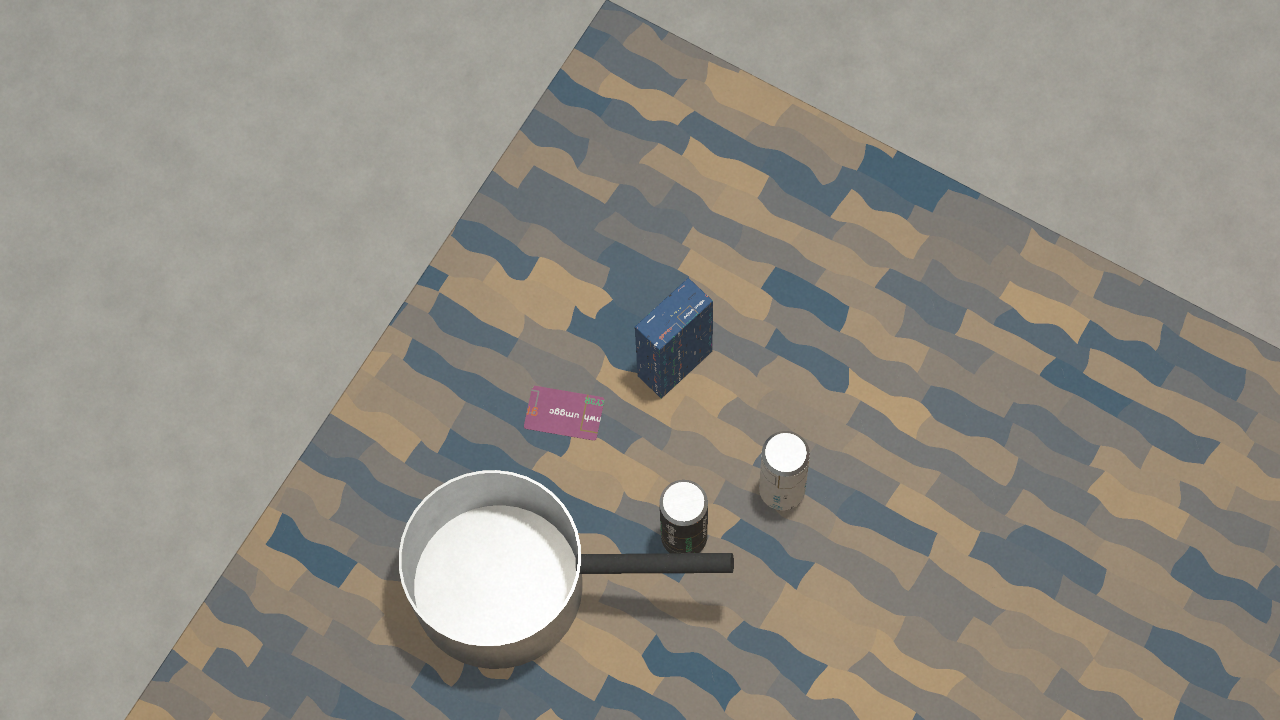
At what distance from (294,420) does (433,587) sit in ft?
3.081

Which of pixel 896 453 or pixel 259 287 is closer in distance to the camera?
pixel 896 453

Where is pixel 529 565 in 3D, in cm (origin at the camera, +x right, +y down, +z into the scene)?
(-12.5, 23.3, 298.8)

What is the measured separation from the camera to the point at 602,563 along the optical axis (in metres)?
2.867

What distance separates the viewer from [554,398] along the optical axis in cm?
306.1

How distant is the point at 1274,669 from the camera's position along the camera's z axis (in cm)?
293.2

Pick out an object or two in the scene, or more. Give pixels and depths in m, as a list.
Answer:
- can (684, 517): 2.868 m
- box (674, 338): 2.920 m

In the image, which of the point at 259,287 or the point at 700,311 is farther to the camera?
the point at 259,287

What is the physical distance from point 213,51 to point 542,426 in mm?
1292

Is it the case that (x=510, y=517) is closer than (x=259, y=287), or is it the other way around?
(x=510, y=517)

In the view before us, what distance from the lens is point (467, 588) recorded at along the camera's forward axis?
298.0 centimetres

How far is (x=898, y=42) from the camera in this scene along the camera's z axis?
13.320 feet

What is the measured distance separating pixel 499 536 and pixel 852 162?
2.050ft

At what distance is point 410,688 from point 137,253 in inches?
49.24

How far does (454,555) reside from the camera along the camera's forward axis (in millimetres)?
2994

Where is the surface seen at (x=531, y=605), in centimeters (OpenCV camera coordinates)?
(-12.3, 27.7, 297.1)

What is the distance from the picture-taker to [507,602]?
2.973 m

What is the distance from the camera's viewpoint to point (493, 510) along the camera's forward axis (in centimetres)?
301.1
